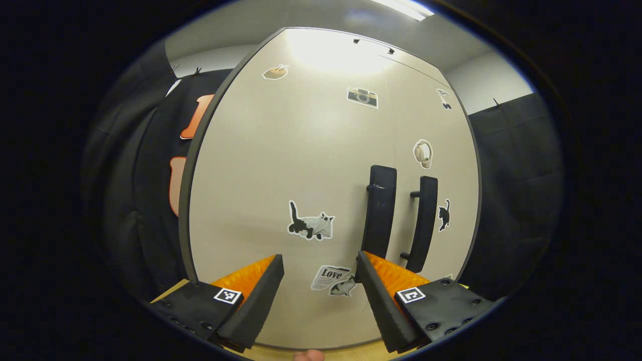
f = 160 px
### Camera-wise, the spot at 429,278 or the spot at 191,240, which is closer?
the spot at 191,240

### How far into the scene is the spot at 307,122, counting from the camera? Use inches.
approx. 7.5 inches

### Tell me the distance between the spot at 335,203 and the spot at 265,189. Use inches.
approx. 3.3 inches

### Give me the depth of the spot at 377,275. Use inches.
approx. 3.9 inches

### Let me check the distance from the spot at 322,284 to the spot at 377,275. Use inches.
approx. 4.5 inches

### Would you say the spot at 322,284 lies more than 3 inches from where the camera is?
yes

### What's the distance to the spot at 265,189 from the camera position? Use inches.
approx. 7.0 inches

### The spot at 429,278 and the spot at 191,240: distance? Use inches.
approx. 15.7 inches

